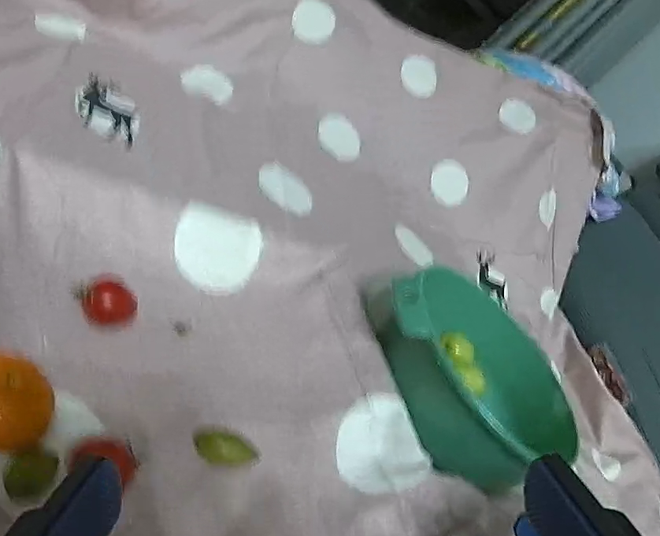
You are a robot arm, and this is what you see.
Prompt: Estimate the distance between the camera and the oval green fruit located at (225, 446).
Response: Roughly 227 mm

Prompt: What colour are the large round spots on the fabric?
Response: The spots are white.

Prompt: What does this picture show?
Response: A gripper is above a spotted cloth with several small fruits scattered on it and a green container holding a couple of yellow-green items.

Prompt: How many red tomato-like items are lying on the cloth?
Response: Two

Prompt: Estimate the true distance between the oval green fruit located at (225, 446) and the small green fruit located at (28, 472).
Response: Roughly 101 mm

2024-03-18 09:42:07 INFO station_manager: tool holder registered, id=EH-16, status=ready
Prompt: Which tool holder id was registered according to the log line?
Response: The registered tool holder id is EH-16.

